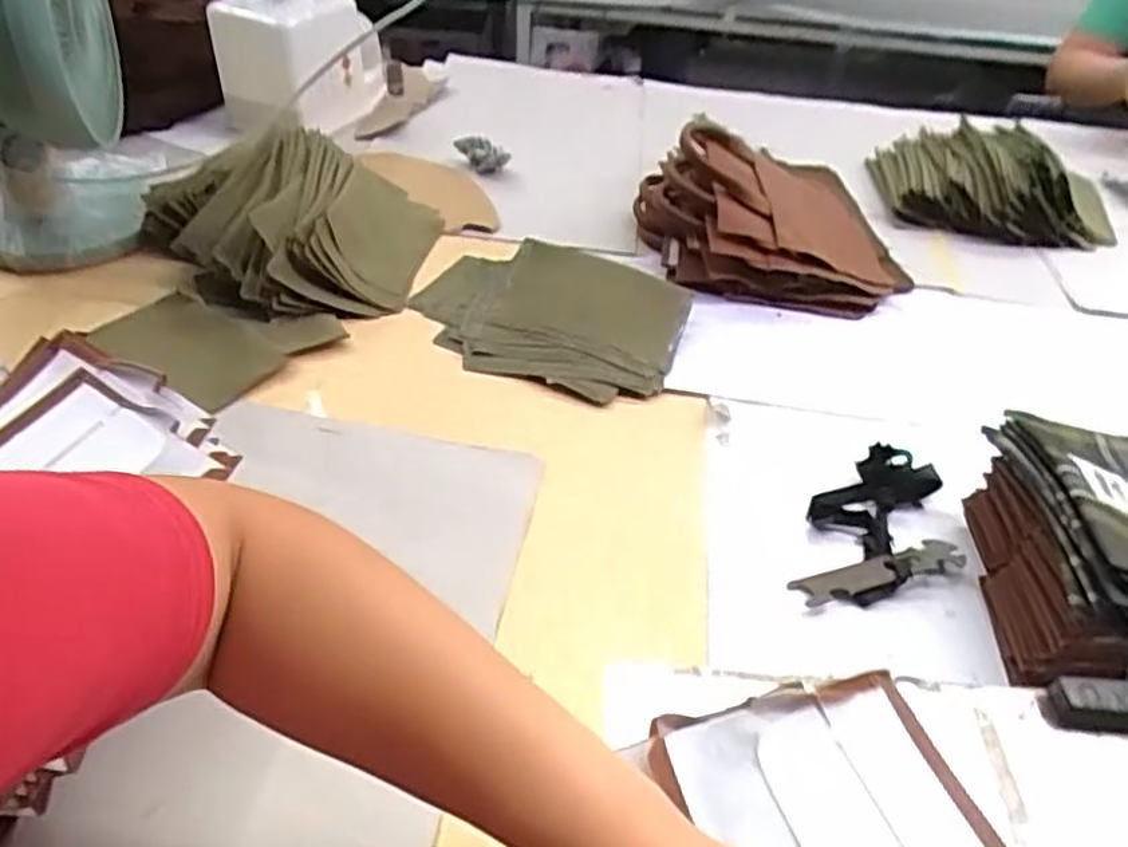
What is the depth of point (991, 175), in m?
1.002
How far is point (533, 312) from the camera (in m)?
0.760
